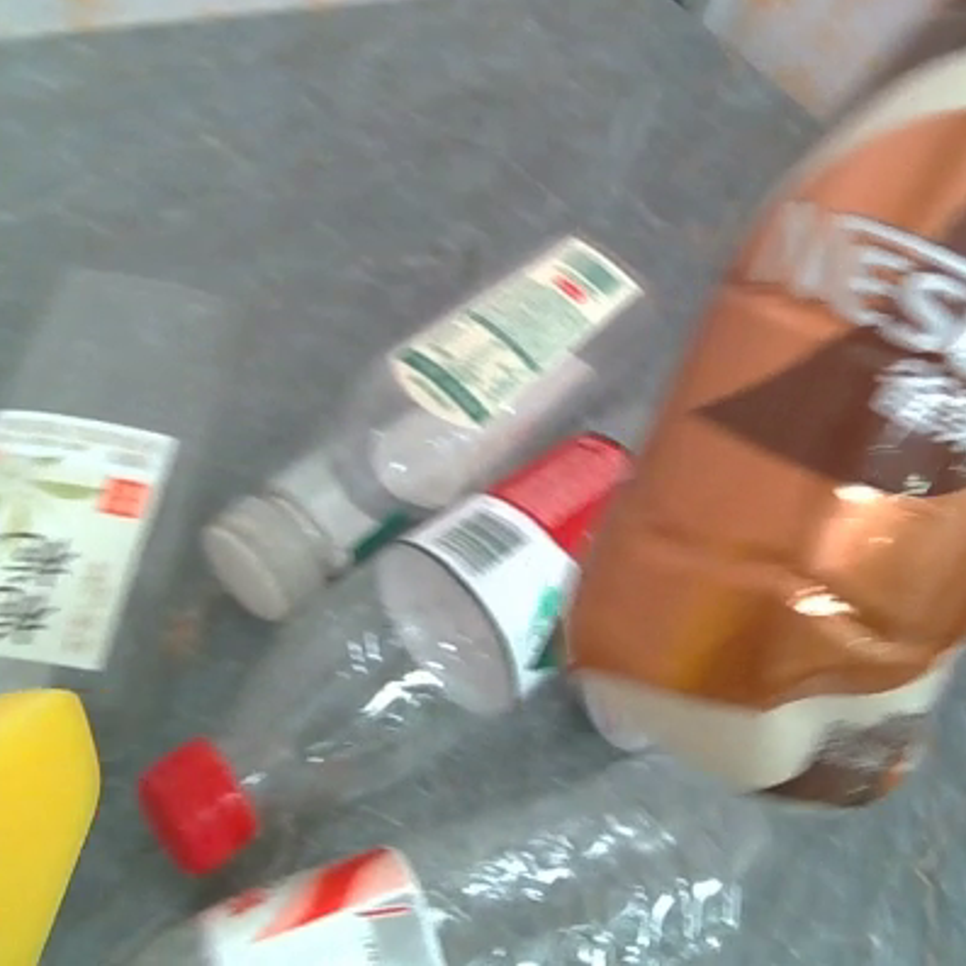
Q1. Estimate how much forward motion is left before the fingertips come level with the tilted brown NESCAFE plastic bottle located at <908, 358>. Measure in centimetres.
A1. 4.0 centimetres

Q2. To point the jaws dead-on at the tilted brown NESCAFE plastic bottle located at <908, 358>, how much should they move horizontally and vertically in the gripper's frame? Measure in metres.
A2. 0.042 metres right and 0.023 metres up

